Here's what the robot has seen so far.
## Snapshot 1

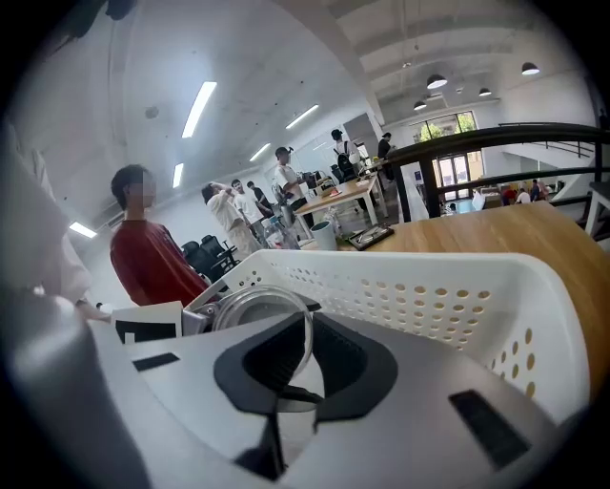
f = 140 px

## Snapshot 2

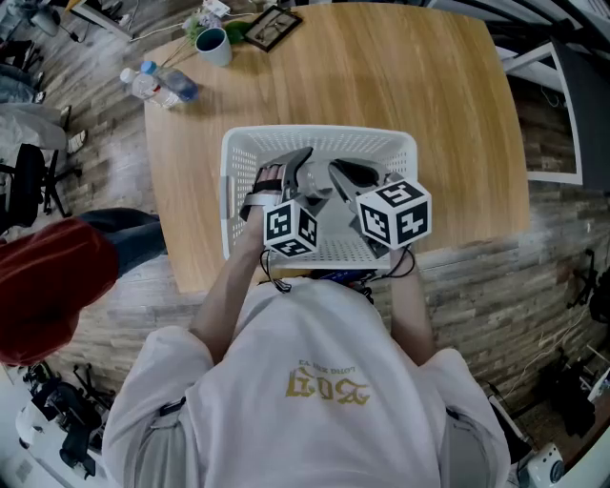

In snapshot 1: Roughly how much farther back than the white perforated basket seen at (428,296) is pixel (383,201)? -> 1.928 m
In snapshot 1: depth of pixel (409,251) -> 0.374 m
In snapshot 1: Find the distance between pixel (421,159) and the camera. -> 0.495 m
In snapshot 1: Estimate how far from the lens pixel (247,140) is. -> 4.551 m
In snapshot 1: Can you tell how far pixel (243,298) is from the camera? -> 0.142 m
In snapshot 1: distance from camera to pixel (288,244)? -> 0.522 m
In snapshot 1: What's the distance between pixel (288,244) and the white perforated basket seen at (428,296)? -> 0.463 m
